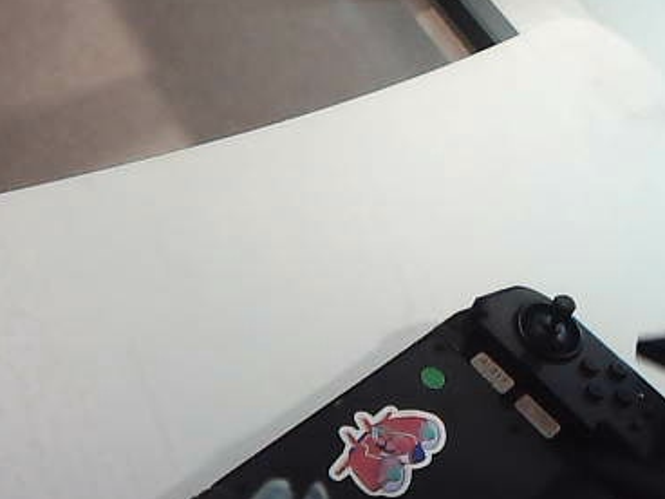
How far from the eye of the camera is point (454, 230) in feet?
1.455

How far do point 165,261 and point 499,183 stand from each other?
20.5 centimetres

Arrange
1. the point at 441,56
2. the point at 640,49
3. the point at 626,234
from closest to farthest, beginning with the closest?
the point at 626,234 < the point at 640,49 < the point at 441,56

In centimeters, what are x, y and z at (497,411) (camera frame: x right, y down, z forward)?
(7.0, 6.8, 34.8)

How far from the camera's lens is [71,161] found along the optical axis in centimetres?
122.3

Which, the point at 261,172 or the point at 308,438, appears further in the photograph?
the point at 261,172

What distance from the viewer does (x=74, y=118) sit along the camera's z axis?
4.154 ft

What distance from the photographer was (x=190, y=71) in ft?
4.591

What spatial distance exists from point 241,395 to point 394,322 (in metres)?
0.086

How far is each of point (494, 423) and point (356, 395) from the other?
0.060 metres

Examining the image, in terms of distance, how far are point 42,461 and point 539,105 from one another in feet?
1.205

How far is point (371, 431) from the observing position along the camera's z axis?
1.075 feet

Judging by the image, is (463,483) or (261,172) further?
(261,172)

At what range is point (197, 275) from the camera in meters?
0.377

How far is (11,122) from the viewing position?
1.226 m

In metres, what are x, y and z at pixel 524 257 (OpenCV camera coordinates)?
(0.106, 0.005, 0.449)

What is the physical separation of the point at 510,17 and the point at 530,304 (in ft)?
4.767

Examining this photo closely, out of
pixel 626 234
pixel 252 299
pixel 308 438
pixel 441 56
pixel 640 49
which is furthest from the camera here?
pixel 441 56

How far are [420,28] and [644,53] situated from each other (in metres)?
0.559

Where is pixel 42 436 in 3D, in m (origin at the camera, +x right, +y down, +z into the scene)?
(-0.107, 0.069, 0.317)

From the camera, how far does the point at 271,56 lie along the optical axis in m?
1.485

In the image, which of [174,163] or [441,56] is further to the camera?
[441,56]

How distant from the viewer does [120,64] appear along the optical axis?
4.451 feet
